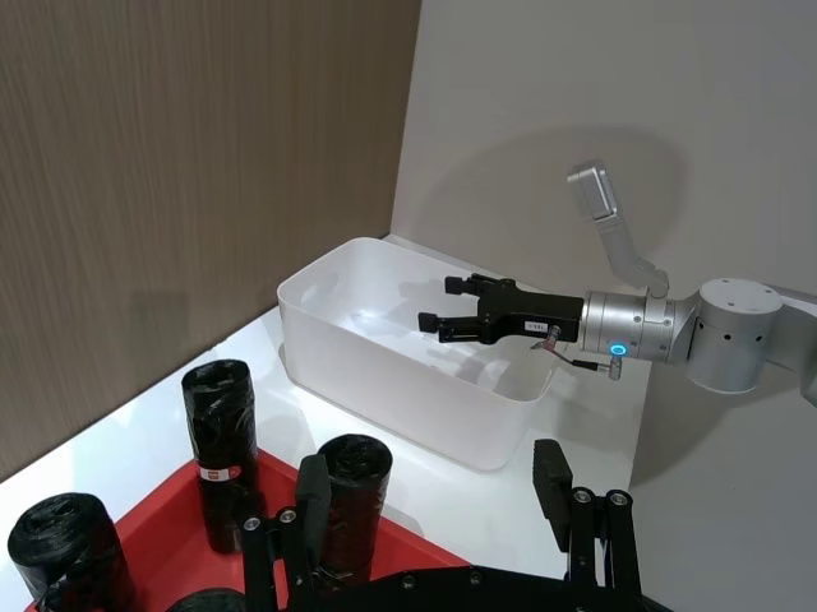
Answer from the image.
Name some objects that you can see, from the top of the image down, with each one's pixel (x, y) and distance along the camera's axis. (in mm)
- white plastic bin: [352, 337]; 492 mm
- black plastic bag roll: [218, 395]; 340 mm
- black plastic bag roll: [359, 466]; 311 mm
- black plastic bag roll: [67, 551]; 253 mm
- red tray: [169, 555]; 393 mm

